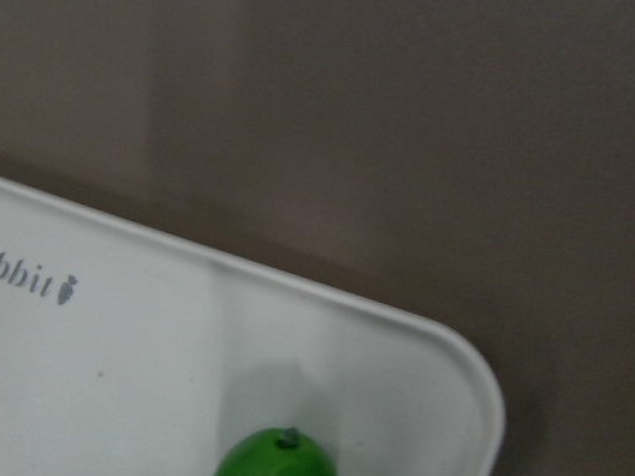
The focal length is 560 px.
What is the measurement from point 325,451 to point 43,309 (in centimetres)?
14.7

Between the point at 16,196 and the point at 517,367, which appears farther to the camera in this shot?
the point at 16,196

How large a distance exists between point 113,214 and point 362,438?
0.463 ft

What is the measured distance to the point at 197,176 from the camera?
22.7 cm

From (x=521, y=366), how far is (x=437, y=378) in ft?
0.098

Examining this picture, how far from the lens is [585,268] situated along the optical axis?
0.623 feet

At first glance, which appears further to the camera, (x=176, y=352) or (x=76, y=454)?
(x=76, y=454)

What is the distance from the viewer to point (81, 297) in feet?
0.831

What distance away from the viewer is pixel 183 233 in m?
0.234

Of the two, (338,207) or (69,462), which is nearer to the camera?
(338,207)

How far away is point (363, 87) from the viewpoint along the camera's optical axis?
0.201 metres

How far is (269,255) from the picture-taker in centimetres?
22.3

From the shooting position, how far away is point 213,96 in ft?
0.718

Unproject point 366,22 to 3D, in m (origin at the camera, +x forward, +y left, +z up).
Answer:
(0.196, -0.017, 0.077)

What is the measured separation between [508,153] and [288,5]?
3.77 inches

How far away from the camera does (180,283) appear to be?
236 millimetres

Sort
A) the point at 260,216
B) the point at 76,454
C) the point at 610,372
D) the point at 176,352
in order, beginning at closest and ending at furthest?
the point at 610,372
the point at 260,216
the point at 176,352
the point at 76,454

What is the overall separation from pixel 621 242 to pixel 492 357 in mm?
58

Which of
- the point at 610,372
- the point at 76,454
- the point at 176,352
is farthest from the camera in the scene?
the point at 76,454

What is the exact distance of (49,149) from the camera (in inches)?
9.71

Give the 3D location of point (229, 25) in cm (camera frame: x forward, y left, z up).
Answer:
(21.2, 3.4, 8.2)

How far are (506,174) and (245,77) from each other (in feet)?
0.339

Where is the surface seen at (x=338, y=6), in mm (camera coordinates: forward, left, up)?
(198, -8, 83)
